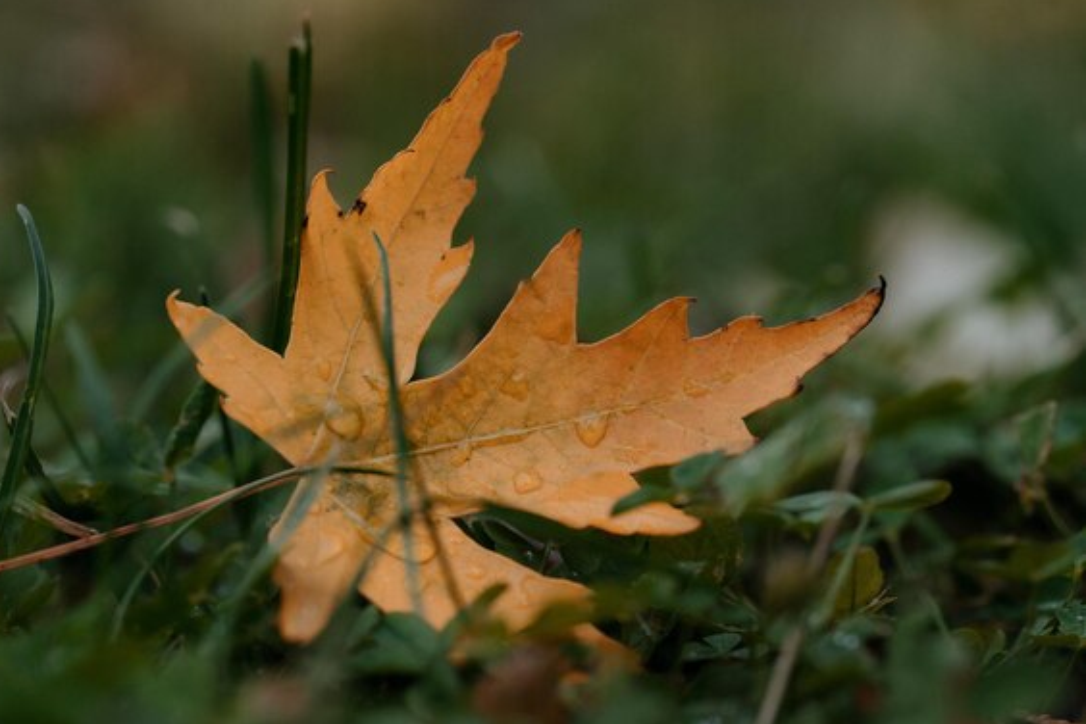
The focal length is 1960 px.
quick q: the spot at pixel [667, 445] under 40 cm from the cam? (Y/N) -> Y
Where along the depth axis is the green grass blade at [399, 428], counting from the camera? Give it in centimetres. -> 23.1 cm or so.
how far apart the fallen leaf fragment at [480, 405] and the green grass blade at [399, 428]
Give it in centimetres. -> It's about 2.3 cm.
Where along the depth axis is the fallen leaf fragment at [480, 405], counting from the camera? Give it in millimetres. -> About 252 mm.
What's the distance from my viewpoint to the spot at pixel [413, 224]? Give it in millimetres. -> Approximately 253 mm.
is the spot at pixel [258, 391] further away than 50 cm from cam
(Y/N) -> N
